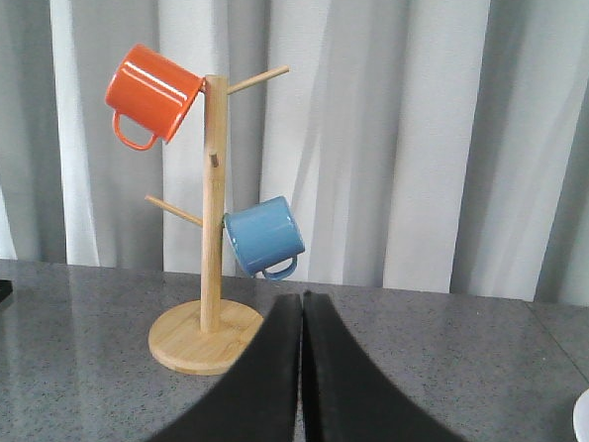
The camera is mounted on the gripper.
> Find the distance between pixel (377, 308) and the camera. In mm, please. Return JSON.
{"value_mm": 650}
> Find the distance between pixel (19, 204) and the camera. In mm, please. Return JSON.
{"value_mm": 688}
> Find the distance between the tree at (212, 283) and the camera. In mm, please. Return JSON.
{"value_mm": 537}
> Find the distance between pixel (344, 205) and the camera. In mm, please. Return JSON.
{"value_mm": 663}
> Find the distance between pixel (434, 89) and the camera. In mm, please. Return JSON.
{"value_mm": 592}
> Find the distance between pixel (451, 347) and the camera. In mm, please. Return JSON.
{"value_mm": 579}
